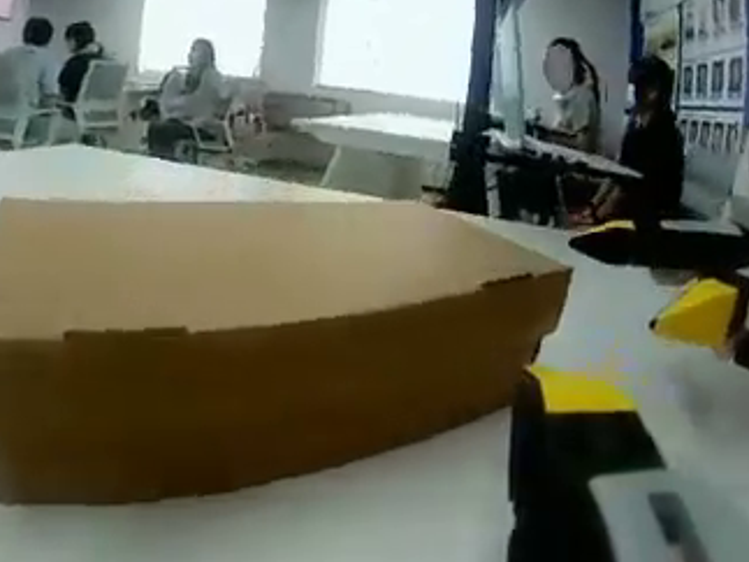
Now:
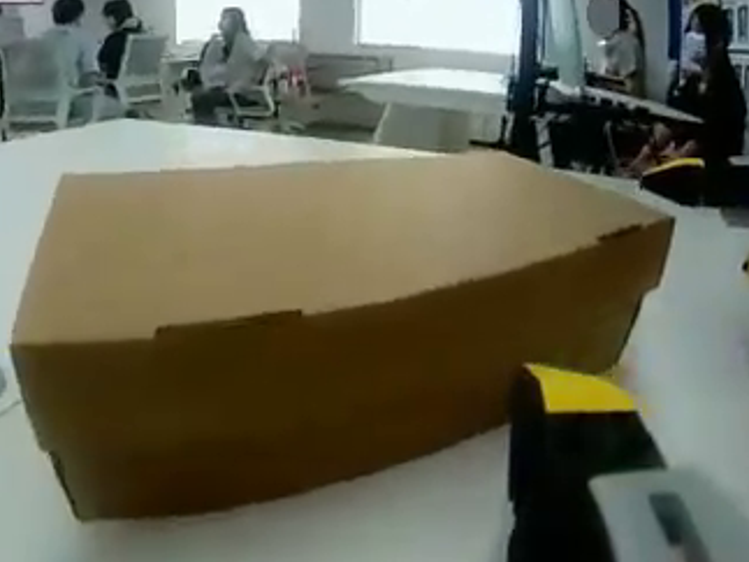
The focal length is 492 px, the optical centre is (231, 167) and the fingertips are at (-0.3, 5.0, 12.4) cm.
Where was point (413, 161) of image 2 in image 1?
[341, 204]
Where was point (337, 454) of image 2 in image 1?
[249, 459]
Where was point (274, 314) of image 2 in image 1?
[162, 329]
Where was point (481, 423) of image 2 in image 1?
[390, 440]
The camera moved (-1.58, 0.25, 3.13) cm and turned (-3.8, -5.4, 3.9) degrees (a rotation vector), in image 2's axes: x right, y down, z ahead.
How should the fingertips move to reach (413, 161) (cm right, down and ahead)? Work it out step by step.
In image 1: (341, 204)
Lens distortion: too large to triangulate
Depth ≈ 29.5 cm
Right of the camera ≈ 11.5 cm
Down from the camera ≈ -0.4 cm
Offset = (right, down, depth) − fingertips = (11.5, -0.4, 29.5) − (-0.3, 5.0, 12.4) = (11.8, -5.4, 17.1) cm
Between the fingers? no
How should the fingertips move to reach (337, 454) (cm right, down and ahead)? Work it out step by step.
In image 1: (249, 459)
Lens distortion: too large to triangulate
Depth ≈ 15.8 cm
Right of the camera ≈ 3.9 cm
Down from the camera ≈ 10.7 cm
Offset = (right, down, depth) − fingertips = (3.9, 10.7, 15.8) − (-0.3, 5.0, 12.4) = (4.2, 5.7, 3.4) cm
Between the fingers? no
